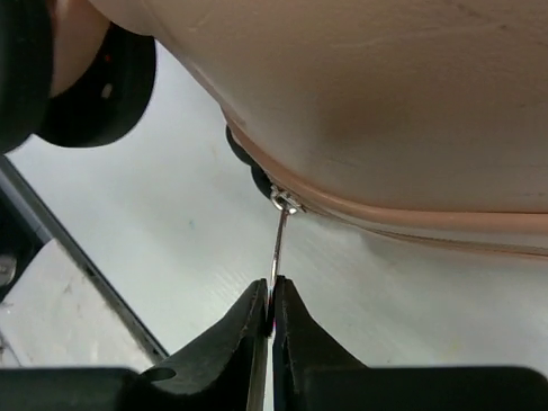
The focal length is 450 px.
distance camera pixel [479, 262] Answer: I'd estimate 8.8 inches.
please estimate depth for pixel [194, 197] Answer: Somewhere near 12.4 inches.
How far is pixel [420, 279] from me, looking through this camera? Answer: I'd say 9.2 inches.
What's farther from the viewpoint: pixel [106, 242] or pixel [380, 309]? Answer: Pixel [106, 242], I'd say.
